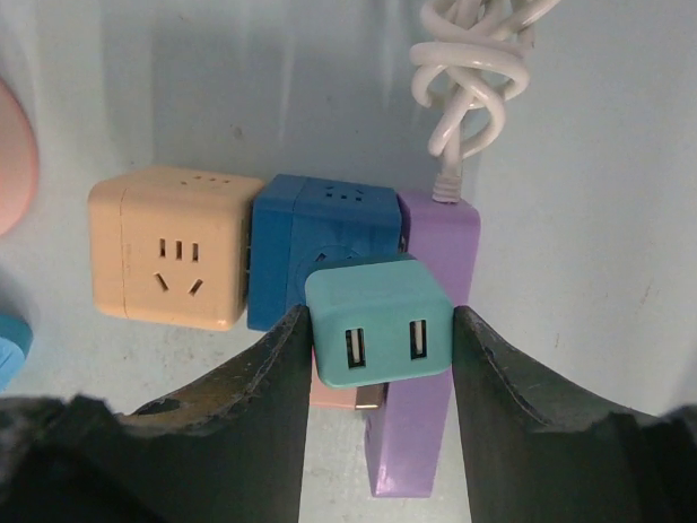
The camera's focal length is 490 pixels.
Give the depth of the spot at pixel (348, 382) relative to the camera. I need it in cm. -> 14.2 centimeters
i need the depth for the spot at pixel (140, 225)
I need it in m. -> 0.190 meters
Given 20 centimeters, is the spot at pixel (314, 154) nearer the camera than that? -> no
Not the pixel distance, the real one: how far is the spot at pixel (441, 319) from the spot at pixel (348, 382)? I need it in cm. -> 3.3 centimeters
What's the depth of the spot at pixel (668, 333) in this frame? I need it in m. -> 0.279 meters
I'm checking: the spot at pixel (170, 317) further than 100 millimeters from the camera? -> yes
